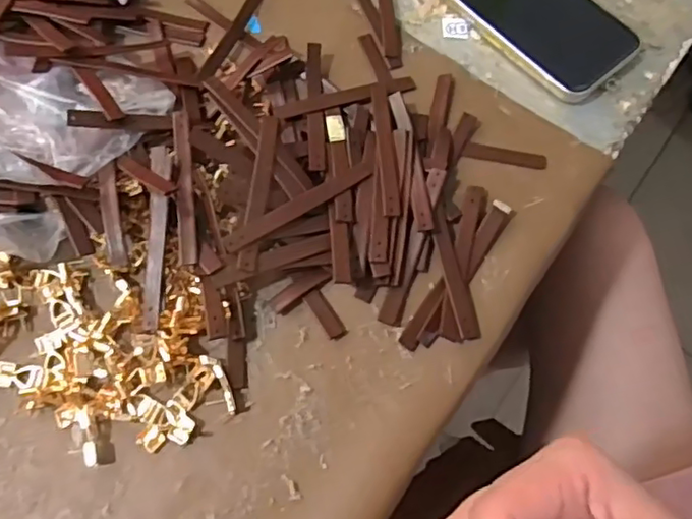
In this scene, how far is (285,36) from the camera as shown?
0.411m

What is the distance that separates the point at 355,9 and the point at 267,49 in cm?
7.7

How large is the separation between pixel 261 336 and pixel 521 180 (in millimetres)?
182

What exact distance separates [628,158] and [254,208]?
1.077m

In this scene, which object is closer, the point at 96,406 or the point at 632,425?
the point at 96,406

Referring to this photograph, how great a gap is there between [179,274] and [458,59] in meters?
0.239

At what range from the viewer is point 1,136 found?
0.322 m

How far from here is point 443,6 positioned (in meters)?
0.422

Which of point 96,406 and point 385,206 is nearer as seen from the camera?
point 96,406

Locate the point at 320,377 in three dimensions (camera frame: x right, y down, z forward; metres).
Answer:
(-0.014, 0.061, 0.337)

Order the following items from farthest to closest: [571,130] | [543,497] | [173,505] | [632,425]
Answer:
[632,425] → [571,130] → [173,505] → [543,497]

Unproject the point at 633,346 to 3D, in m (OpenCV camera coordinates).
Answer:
(0.231, 0.067, 0.511)

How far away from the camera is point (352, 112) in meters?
0.385

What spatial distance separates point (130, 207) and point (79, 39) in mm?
120

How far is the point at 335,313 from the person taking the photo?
34.7cm

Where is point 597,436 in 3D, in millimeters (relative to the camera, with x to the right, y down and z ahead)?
(196, 135, 504)

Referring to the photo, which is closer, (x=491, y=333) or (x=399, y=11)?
(x=491, y=333)

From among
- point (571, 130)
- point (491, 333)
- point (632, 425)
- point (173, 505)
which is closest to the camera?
point (173, 505)

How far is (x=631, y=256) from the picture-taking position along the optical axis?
533 millimetres

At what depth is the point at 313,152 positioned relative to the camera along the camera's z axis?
14.54 inches

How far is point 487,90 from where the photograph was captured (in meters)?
0.398

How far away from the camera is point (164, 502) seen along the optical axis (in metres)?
0.315

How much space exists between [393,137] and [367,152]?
18 mm
